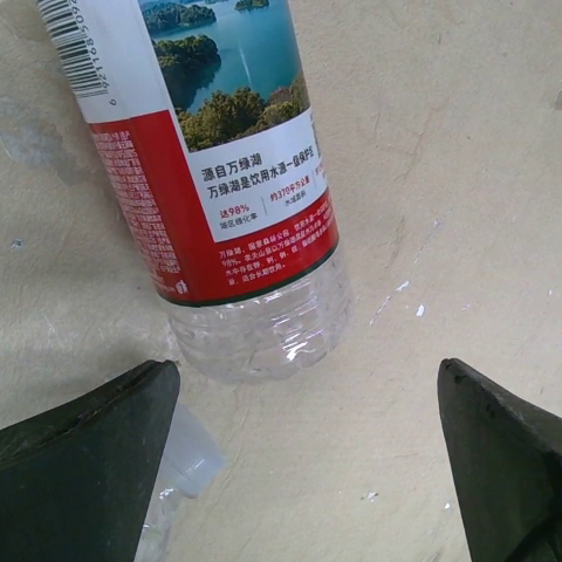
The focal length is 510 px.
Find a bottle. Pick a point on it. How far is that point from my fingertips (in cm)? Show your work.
Where the fingertips would meet: at (305, 368), depth ≈ 14.8 cm
Bottle: at (183, 70), depth ≈ 11.4 cm
Forward = object depth − fingertip depth = 11.4 − 14.8 = -3.4 cm
Right of the fingertips ≈ -2.6 cm
Down from the fingertips ≈ -7.3 cm
Straight-line distance = √(forward² + right² + down²) = √((-3.4)² + (-2.6)² + (-7.3)²) = 8.5 cm
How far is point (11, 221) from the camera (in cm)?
15.7
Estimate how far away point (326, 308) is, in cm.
15.9
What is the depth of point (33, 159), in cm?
15.5
